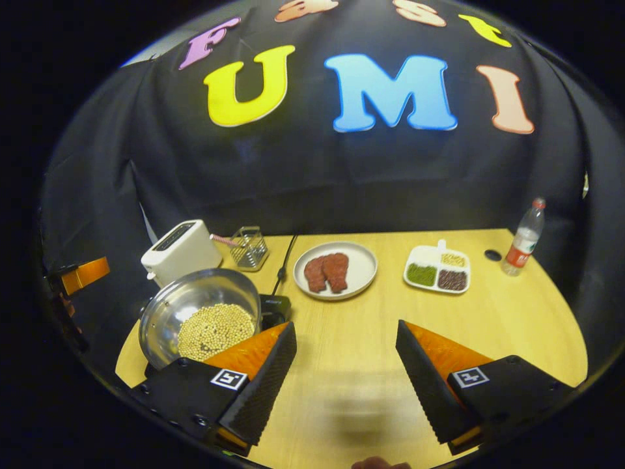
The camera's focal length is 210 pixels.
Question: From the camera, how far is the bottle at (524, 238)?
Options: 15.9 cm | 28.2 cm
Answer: 28.2 cm

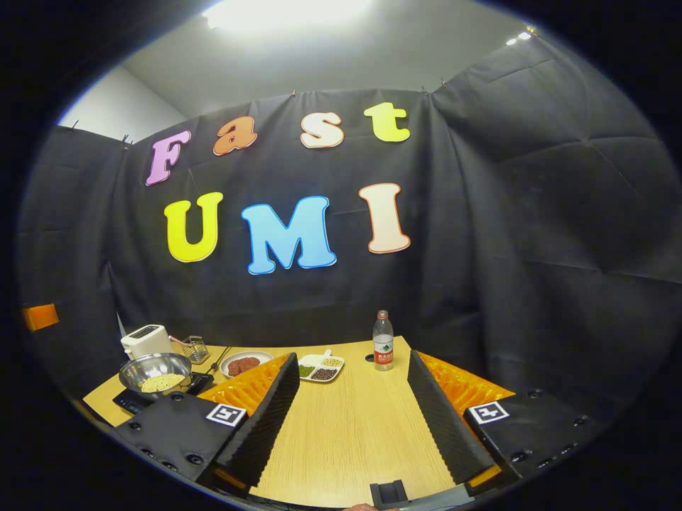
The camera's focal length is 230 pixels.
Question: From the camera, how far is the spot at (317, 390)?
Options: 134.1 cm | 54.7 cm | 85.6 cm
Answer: 54.7 cm

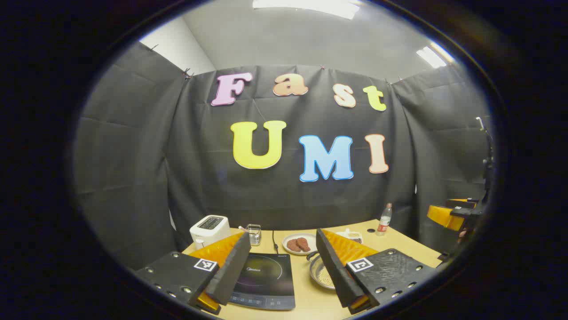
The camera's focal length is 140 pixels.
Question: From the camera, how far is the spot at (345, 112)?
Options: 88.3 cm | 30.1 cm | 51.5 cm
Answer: 88.3 cm

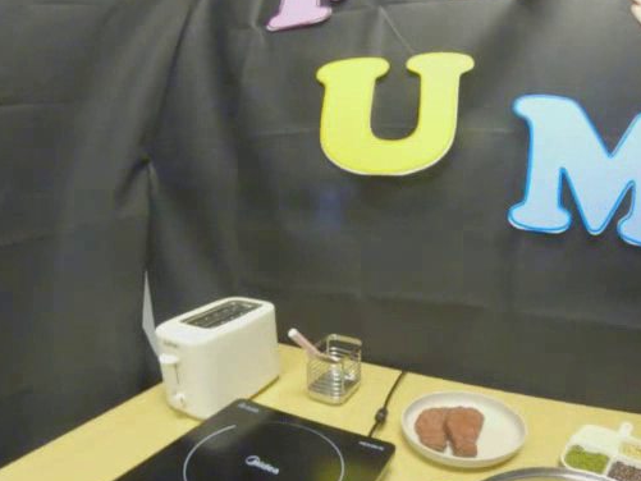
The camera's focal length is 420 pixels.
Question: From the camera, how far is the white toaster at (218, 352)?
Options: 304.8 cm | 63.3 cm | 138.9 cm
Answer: 63.3 cm

